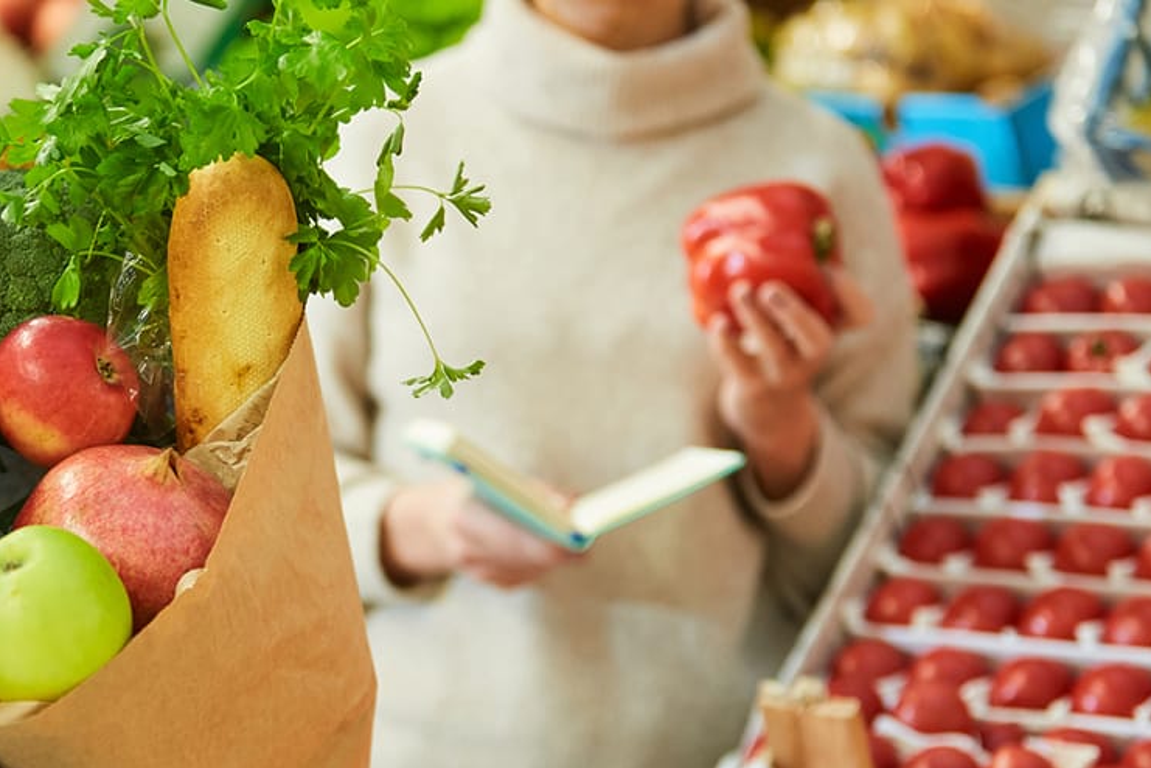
The distance between the lens and the baguette is 1.25 m.
Judging from the image, the open notebook is about 0.21 m long.
The baguette is approximately 0.06 m in width.
The open notebook is at a depth of 1.84 m.
The green apple @ (34, 614) has a depth from the camera of 1.16 m.
